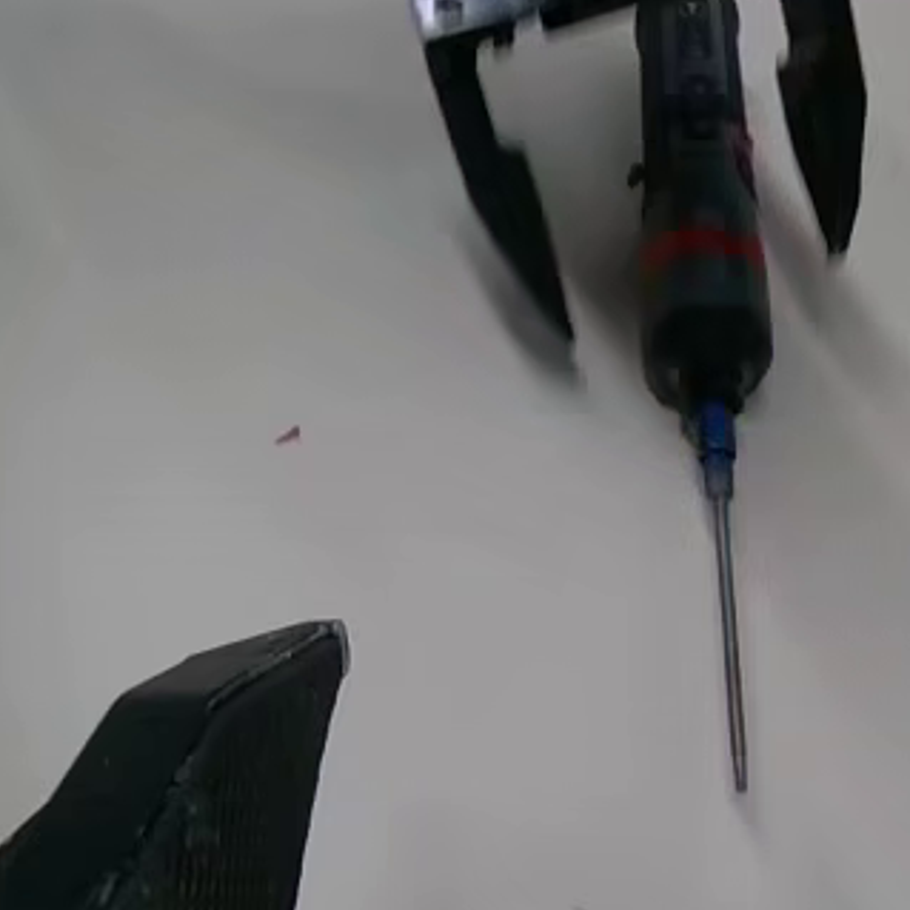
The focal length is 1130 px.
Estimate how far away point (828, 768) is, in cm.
25.6
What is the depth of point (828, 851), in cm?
24.6
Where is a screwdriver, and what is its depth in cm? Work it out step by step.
Position in the image: (706, 315)
Edge pixels: (649, 386), (760, 382)
Apparent size = sqrt((760 - 649)^2 + (386 - 382)^2) = 111 px
True size ≈ 2.8 cm
Distance from the camera = focal length * true size / apparent size = 1130 * 2.8 / 111 = 28.5 cm
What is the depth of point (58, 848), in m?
0.063
